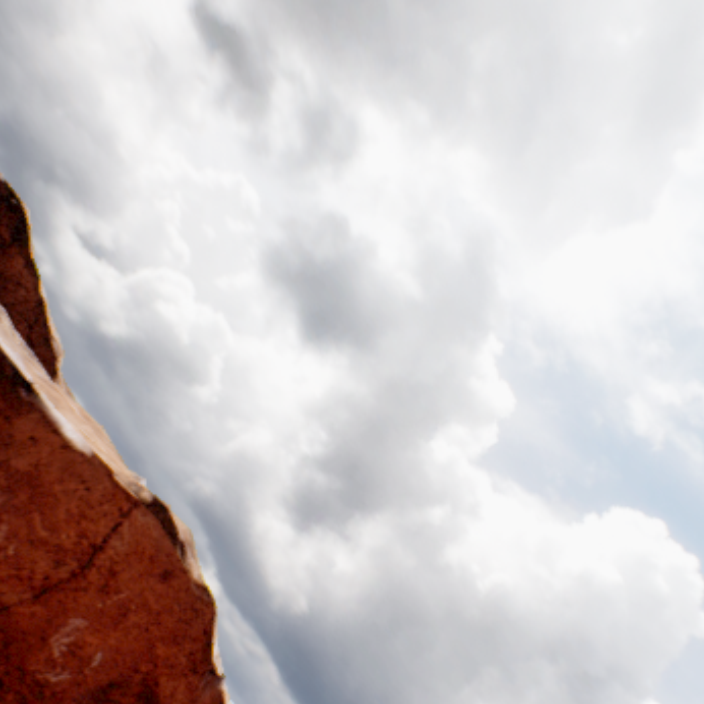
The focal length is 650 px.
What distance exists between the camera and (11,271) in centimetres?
5721

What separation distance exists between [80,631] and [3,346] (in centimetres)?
756

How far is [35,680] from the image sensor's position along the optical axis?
1639 centimetres

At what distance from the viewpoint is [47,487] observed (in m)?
14.5

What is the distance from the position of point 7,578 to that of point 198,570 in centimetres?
503

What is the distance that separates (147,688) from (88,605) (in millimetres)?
4660

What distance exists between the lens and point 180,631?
18.5 m

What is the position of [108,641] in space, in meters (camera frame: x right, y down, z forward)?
(-6.32, 7.67, 16.96)

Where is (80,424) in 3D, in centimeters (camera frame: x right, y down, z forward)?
(-705, 206, 1798)

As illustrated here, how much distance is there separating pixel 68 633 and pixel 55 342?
161ft

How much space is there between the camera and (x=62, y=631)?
1609 cm

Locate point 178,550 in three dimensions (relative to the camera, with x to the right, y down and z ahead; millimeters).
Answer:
(-4656, 5467, 17675)

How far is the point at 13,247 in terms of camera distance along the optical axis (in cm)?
5781

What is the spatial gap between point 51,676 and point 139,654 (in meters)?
2.22

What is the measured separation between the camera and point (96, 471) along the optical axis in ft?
49.6

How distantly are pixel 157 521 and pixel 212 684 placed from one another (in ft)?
26.4

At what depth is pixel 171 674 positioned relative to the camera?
1913 centimetres

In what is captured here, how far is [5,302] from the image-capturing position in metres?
57.1
